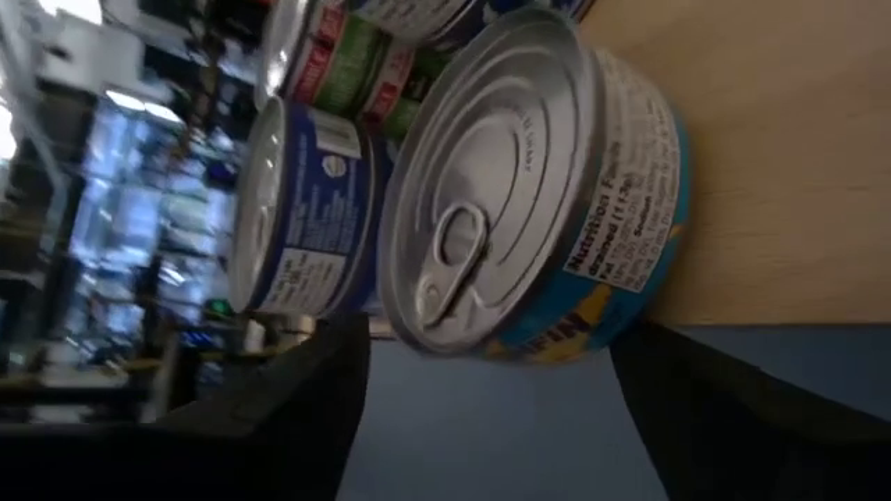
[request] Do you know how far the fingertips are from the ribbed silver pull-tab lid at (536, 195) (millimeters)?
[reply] 37 millimeters
